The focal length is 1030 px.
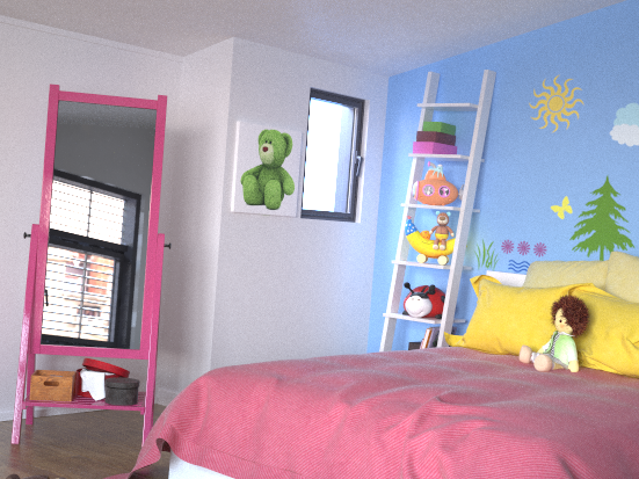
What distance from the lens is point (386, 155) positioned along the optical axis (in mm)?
5890

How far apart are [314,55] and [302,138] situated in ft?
1.43

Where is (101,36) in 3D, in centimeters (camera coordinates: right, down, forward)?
(-100, -93, 485)

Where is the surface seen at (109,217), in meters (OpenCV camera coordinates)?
(-0.89, -0.09, 4.45)

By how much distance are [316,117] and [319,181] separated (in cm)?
34

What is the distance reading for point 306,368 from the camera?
3771mm

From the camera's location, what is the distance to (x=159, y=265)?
175 inches

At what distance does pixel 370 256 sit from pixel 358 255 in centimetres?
11

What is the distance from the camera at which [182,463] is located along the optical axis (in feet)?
12.3

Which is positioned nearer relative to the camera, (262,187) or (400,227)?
(262,187)

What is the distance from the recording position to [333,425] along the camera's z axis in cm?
330

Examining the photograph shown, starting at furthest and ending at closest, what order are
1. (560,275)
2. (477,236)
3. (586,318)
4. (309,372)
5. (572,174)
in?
(477,236) > (572,174) > (560,275) > (586,318) > (309,372)

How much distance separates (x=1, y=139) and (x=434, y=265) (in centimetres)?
216

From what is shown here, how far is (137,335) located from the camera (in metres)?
4.43

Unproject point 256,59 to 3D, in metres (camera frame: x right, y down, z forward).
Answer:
(-0.30, -0.88, 5.12)

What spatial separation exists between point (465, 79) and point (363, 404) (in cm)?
273

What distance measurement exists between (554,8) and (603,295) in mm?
1481

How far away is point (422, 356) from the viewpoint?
429 cm

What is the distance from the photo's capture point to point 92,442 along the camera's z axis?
4.34 m

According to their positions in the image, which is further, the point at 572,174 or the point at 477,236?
the point at 477,236

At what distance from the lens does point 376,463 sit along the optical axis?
3082 millimetres

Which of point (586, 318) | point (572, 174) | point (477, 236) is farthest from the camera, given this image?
point (477, 236)
